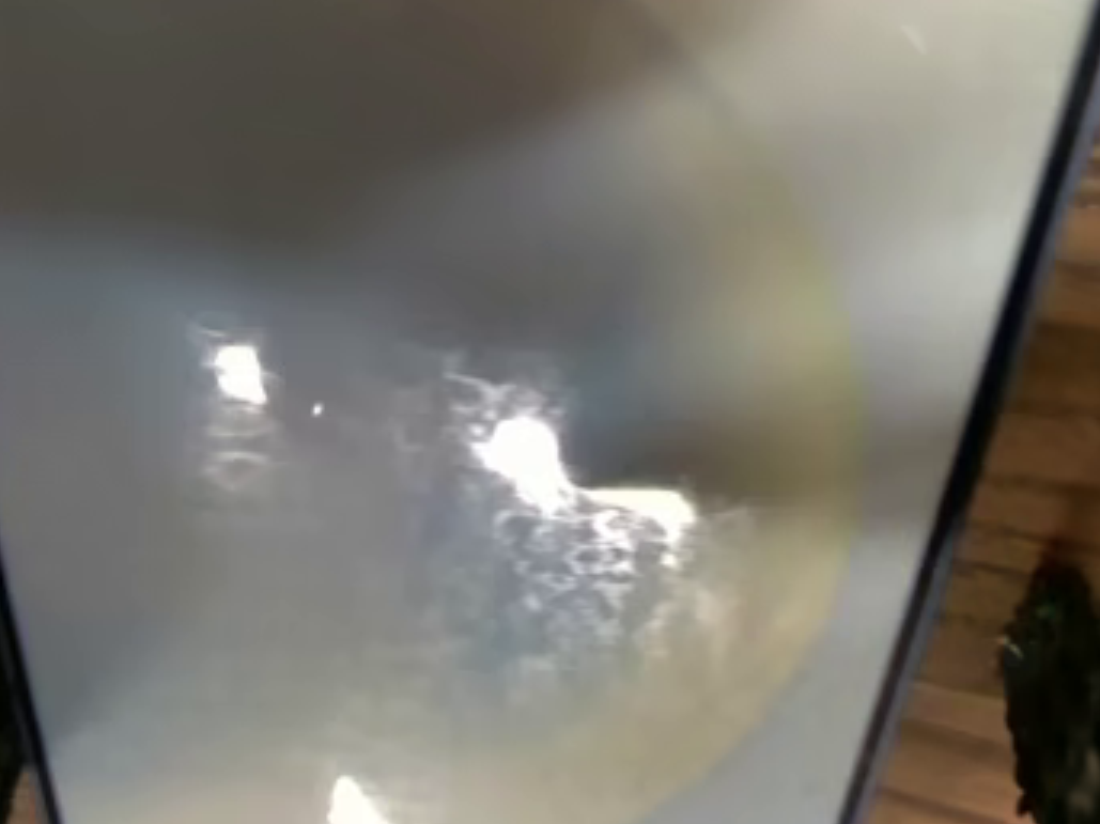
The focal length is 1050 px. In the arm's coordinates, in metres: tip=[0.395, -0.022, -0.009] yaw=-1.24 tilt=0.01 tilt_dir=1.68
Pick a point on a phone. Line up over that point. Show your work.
Phone: at (495, 46)
Where the gripper would land: (535, 641)
Offset right in the image ≈ -0.003 m
Offset up in the image ≈ 0.055 m
Image right, in the arm's axes = (cos(yaw), sin(yaw)) = (cos(-1.24), sin(-1.24)) = (0.325, -0.946)
Image up, in the arm's axes = (-sin(yaw), cos(yaw)) = (0.946, 0.325)
Move = offset right × image right + offset up × image up = -0.003 × (0.325, -0.946) + 0.055 × (0.946, 0.325) = (0.051, 0.021) m
New position = tip + move = (0.395, -0.022) + (0.051, 0.021) = (0.446, -0.001) m
Length of the move = √(0.051² + 0.021²) = 0.055 m
Lined up before moving (within 0.02 m)? 0.055 ≥ 0.02, so no
